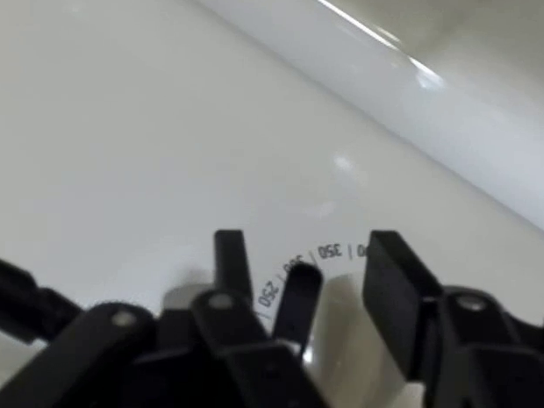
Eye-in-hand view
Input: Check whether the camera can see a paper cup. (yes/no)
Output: no
Input: Say whether pixel (311, 272) is located less than 500 millimetres from the camera that shot this. (yes/no)
Output: yes
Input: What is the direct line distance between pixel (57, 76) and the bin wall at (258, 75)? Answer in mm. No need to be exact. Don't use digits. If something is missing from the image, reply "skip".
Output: skip
Input: Straight-line distance, pixel (504, 235) to pixel (418, 281)? Answer in mm. No need to be exact. Don't use digits.
Output: ninety millimetres
